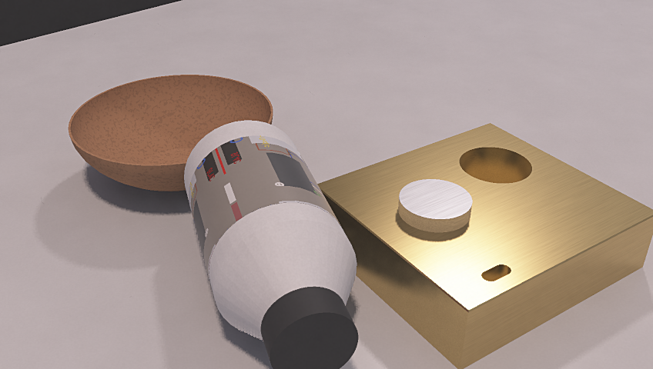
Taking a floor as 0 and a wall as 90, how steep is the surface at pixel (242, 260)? 52°
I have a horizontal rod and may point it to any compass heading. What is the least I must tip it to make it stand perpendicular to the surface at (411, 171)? 90°
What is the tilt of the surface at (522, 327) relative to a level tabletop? 90°
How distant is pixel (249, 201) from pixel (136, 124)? 158 millimetres
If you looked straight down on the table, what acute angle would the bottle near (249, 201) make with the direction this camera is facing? 17°
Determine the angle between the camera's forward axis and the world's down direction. 58°
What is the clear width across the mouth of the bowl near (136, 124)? 99 millimetres
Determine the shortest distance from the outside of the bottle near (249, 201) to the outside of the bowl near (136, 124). 5 millimetres
